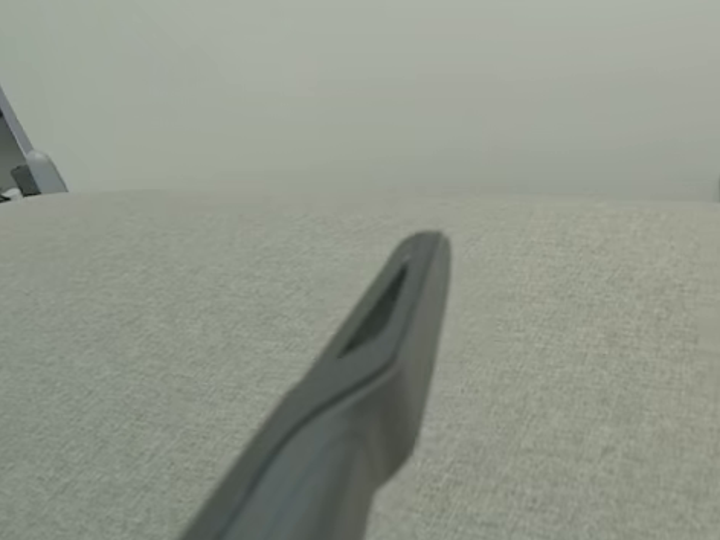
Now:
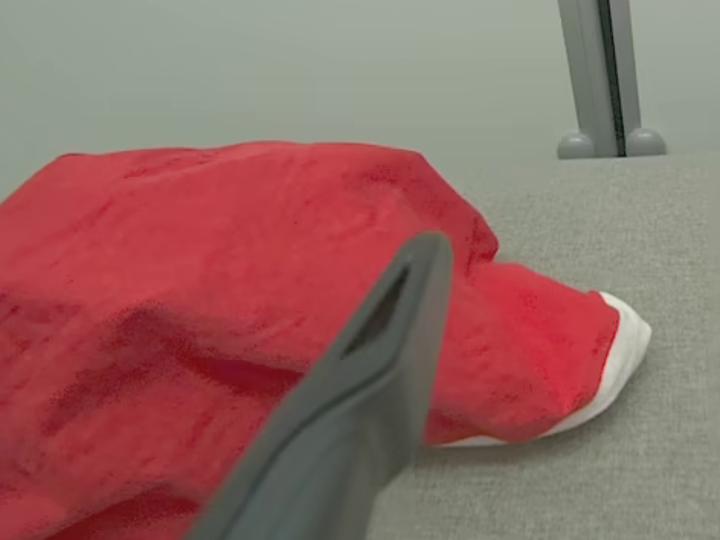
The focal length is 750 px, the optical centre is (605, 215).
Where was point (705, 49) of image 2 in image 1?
out of view
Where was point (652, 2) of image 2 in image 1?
out of view
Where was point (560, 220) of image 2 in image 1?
out of view
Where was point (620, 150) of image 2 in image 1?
out of view
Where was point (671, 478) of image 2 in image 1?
out of view
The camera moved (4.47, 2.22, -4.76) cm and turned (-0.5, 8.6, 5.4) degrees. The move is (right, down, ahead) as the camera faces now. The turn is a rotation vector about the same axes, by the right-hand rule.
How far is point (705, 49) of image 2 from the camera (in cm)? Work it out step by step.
Same point in image 1: out of view, so can't triangulate
Depth ~ 69.3 cm
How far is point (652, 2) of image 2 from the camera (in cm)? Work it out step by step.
Same point in image 1: out of view, so can't triangulate
Depth ~ 67.7 cm
